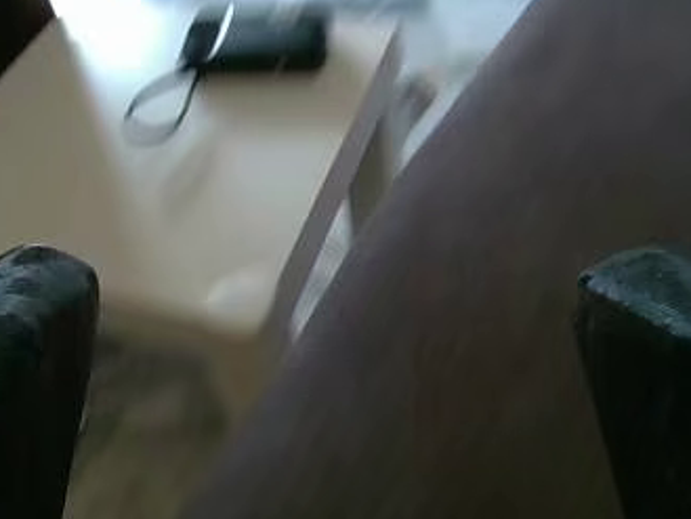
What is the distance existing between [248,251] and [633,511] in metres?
0.548

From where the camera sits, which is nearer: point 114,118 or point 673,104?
point 673,104

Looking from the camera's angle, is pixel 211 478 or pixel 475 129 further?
pixel 475 129

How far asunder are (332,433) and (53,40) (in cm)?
72.3

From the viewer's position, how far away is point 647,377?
86 millimetres

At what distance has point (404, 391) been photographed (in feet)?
0.808

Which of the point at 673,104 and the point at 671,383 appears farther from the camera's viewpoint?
the point at 673,104

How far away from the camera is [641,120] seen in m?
0.318

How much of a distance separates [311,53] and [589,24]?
1.363 ft

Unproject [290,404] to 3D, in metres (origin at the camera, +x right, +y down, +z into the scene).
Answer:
(-0.017, 0.044, 0.262)

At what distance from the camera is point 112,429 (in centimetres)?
96.1

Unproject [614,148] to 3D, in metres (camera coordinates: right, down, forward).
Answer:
(0.094, -0.040, 0.308)

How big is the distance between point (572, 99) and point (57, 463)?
0.943 feet

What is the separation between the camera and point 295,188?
67.4cm

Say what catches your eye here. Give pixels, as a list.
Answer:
- white side table (129, 183)

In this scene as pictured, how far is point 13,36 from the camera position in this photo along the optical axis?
0.863 m

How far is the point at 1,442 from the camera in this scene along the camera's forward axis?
68 mm

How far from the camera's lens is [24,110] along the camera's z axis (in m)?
0.777
